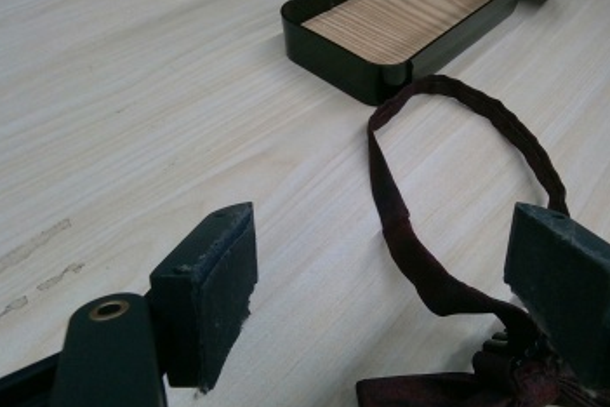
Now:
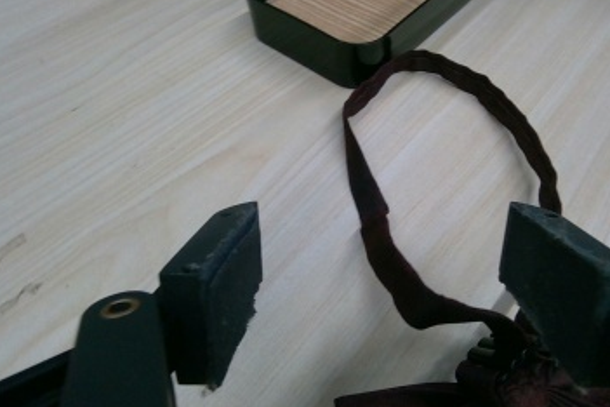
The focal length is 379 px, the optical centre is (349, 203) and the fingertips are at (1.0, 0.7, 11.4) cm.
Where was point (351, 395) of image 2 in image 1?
[373, 379]
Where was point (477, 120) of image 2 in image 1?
[490, 141]
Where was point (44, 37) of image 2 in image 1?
[94, 47]
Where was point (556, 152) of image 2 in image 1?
[564, 172]
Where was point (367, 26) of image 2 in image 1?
[390, 52]
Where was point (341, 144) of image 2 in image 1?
[365, 154]
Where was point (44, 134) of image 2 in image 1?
[91, 131]
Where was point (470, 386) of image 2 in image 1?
[485, 372]
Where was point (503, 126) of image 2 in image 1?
[514, 146]
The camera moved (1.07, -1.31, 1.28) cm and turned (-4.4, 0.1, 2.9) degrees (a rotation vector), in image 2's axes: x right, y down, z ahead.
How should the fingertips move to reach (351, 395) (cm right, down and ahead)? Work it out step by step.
Match in image 1: (373, 379)
Lens distortion: small
With the camera's turn undone = (373, 379) rotated by (4.4, -0.1, -2.9) degrees = (379, 343)
Parallax in y = 343 - 395 = -52 px
Pixels from centre = 343 - 203 = 140 px
Depth = (focal length * move down - pixels from centre * move ahead) / parallax = (379 * (-1.31) - 140 * 1.28) / (-52) = (-496.49 - 179.2) / (-52) = -675.69 / (-52) = 13.0 cm
Right of the camera = (x - centre x) * depth / focal length = (351 - 349) * 13.0 / 379 = 0.1 cm
Down from the camera = (y - centre y) * depth / focal length = (395 - 203) * 13.0 / 379 = 6.6 cm
From the fingertips = (right, down, depth) - fingertips = (0.1, 6.6, 13.0) - (1.0, 0.7, 11.4) = (-0.9, 5.9, 1.6) cm
Is that point where the fingertips would close? no
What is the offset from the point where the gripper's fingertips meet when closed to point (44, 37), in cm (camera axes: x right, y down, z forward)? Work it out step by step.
Match in image 1: (94, 47)
Lens distortion: small
With the camera's turn undone = (94, 47) rotated by (4.4, -0.1, -2.9) degrees = (76, 25)
Parallax in x = 76 - 44 = 32 px
Pixels from centre = 76 - 349 = -273 px
Depth = (focal length * move right - pixels from centre * move ahead) / parallax = (379 * 1.07 - (-273) * 1.28) / 32 = (405.53 - (-349.44)) / 32 = 754.97 / 32 = 23.6 cm
Right of the camera: about -19.2 cm
Down from the camera: about -10.5 cm
From the fingertips = (right, down, depth) - fingertips = (-19.2, -10.5, 23.6) - (1.0, 0.7, 11.4) = (-20.2, -11.2, 12.2) cm
Is that point where the fingertips would close? no
